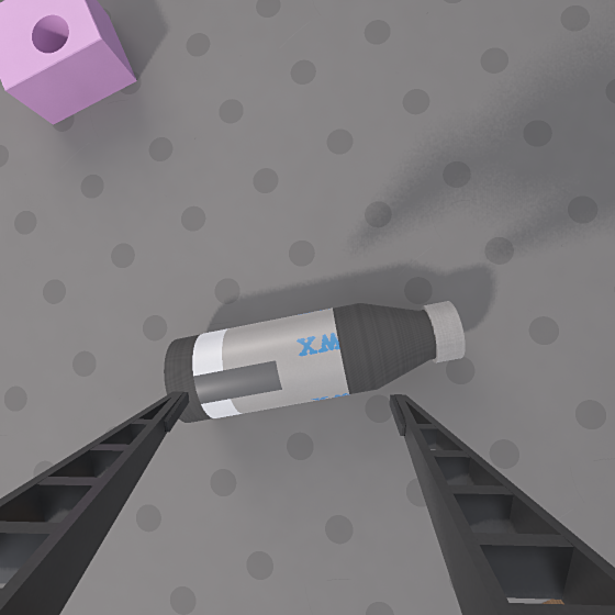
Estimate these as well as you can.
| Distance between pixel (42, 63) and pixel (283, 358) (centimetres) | 21.7 |
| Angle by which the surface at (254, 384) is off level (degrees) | 19 |
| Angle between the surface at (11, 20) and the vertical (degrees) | 90 |
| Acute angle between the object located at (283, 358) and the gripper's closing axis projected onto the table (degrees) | 11 |
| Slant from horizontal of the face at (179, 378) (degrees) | 6 |
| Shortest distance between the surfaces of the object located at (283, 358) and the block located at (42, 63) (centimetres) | 17.0 |
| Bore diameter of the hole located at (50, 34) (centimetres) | 2.3 |
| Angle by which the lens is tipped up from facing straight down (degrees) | 7 |
